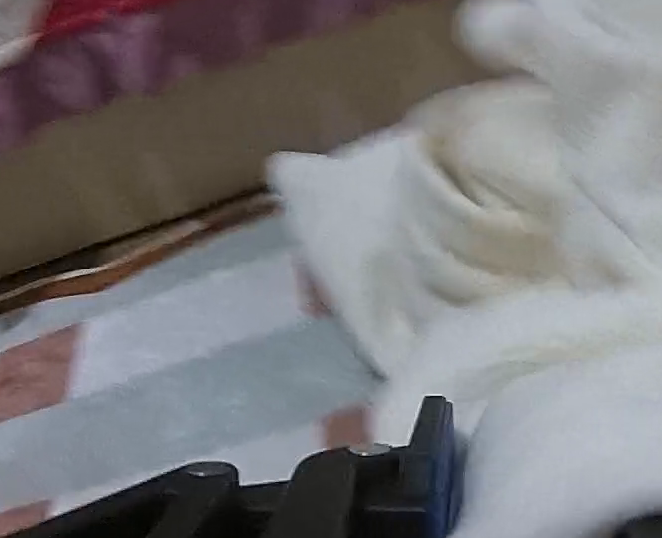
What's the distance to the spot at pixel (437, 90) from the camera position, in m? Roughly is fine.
That's 0.45 m.

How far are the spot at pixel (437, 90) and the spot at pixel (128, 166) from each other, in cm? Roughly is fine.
roughly 20 cm

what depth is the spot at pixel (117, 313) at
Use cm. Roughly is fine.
Depth: 42 cm.

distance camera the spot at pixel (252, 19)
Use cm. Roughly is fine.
I'd say 40 cm.

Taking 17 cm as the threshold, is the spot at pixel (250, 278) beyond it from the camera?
yes

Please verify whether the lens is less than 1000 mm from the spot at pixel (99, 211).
yes

